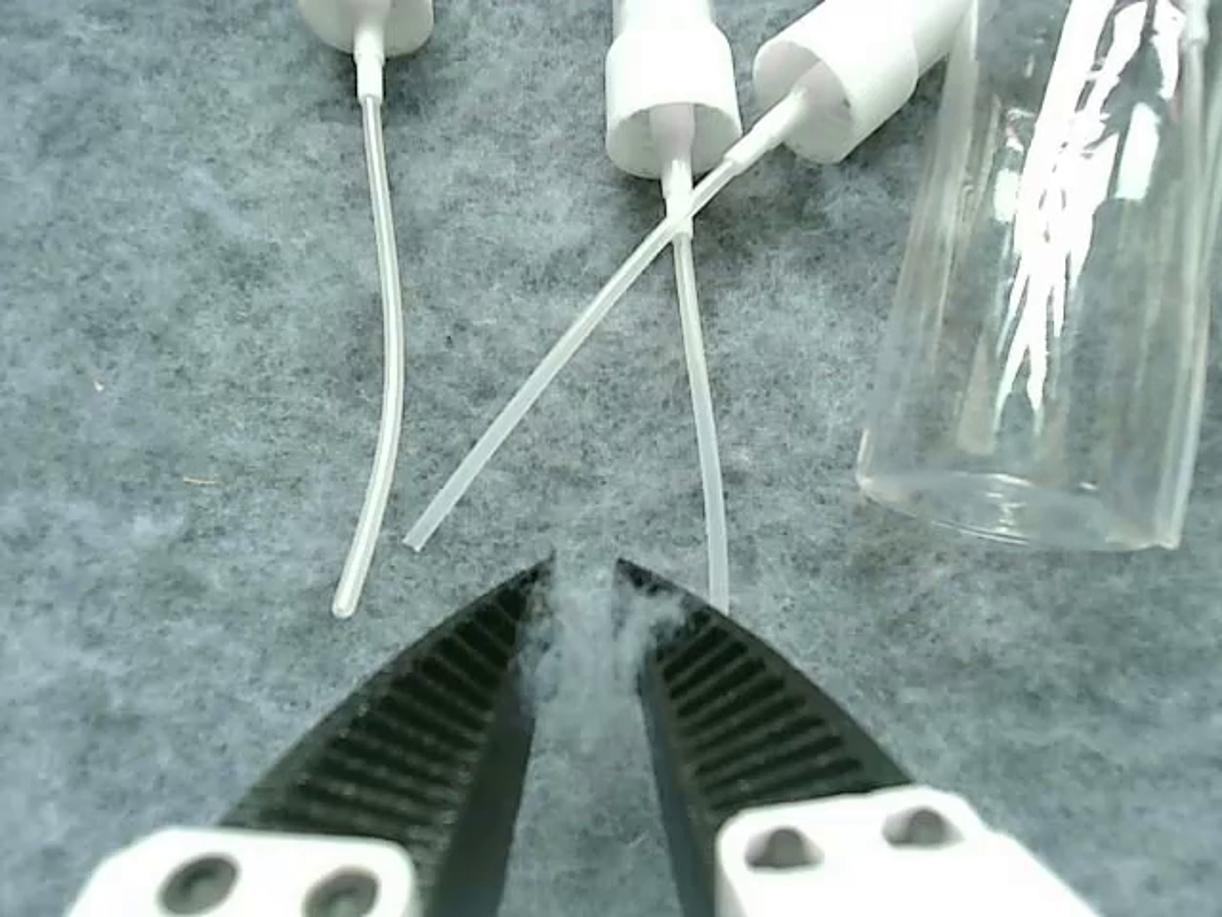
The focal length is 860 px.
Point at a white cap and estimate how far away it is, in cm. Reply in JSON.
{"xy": [669, 58], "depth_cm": 14.4}
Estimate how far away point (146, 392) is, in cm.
15.6
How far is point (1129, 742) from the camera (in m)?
0.139
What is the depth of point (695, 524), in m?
0.148
